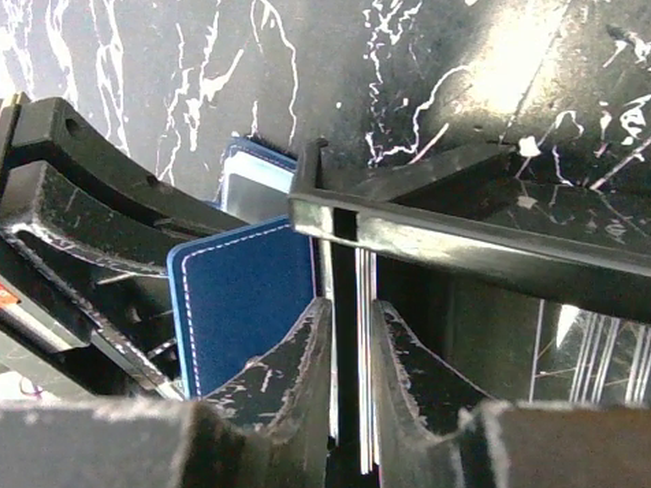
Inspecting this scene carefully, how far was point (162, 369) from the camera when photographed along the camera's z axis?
199mm

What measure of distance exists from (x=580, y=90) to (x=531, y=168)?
27mm

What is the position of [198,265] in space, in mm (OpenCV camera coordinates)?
(-38, 7, 164)

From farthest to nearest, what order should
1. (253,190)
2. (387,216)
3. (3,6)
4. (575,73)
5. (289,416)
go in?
(3,6) → (253,190) → (575,73) → (387,216) → (289,416)

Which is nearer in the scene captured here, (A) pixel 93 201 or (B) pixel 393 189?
(B) pixel 393 189

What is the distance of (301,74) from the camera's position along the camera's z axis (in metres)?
0.211

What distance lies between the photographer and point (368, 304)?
0.499 ft

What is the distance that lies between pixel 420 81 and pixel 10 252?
13.1 cm

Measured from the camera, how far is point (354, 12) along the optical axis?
187 mm

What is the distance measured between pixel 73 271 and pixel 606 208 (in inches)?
5.79

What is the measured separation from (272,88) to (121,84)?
0.387 ft

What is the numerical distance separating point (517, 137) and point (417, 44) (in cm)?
4.6

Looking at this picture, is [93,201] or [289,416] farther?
[93,201]

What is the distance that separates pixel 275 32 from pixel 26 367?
14.7 cm

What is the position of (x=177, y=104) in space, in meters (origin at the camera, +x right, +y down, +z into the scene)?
(-0.073, -0.069, 0.270)

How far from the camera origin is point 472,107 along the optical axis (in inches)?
6.64

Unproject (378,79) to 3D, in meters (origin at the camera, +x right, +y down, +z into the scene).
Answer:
(0.019, -0.058, 0.189)

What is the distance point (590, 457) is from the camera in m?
0.031

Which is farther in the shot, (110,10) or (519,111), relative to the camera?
(110,10)

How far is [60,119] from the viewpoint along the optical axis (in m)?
0.161

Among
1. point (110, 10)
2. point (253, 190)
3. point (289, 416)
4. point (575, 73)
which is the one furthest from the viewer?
point (110, 10)

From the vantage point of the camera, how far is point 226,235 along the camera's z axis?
169 millimetres

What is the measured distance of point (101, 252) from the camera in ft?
0.502
